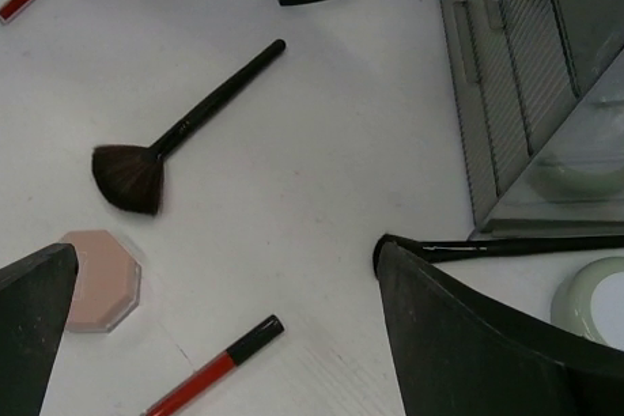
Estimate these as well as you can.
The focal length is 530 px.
Which way is the black brush @ (129, 171), left or right of the gripper jaws?
left
How far must the end effector move forward until its tips are level with the black brush @ (129, 171), in mm? Digits only.
183
